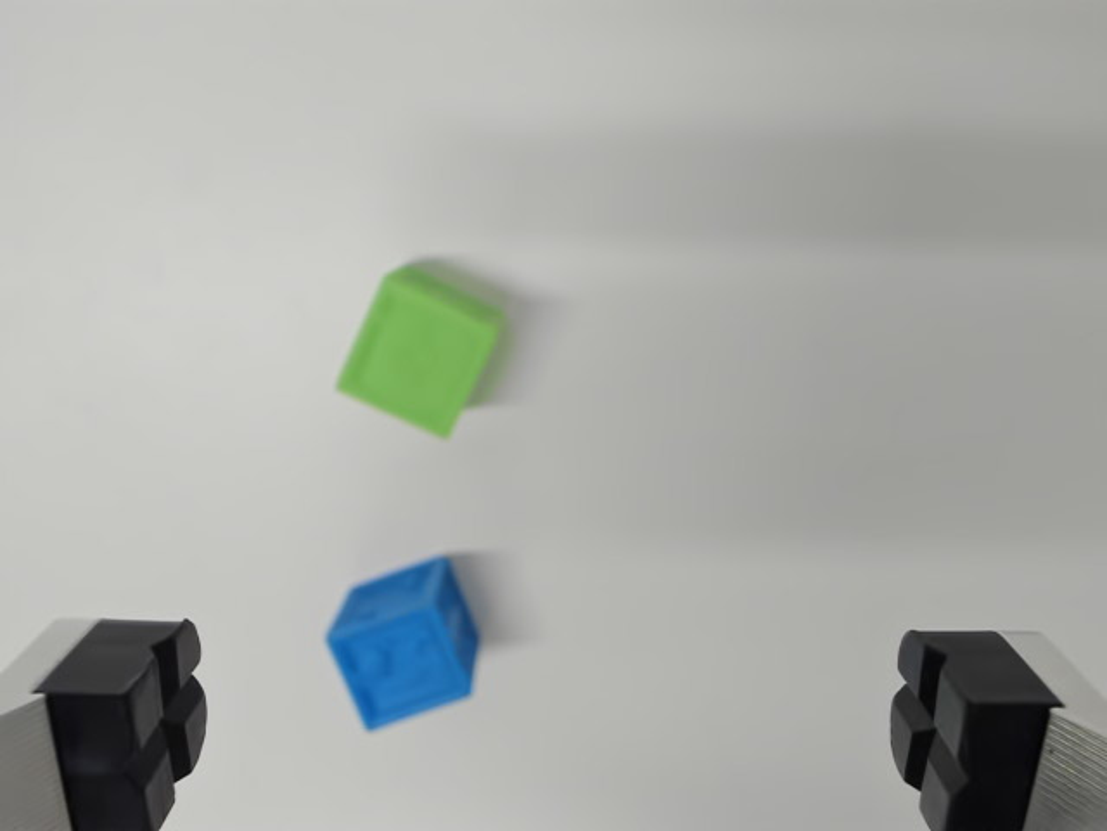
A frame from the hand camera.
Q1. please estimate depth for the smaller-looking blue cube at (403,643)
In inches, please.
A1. 16.0

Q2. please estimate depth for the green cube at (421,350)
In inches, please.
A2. 14.8

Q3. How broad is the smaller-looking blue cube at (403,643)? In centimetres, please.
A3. 7.3

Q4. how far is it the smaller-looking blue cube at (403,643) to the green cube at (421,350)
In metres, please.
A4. 0.137

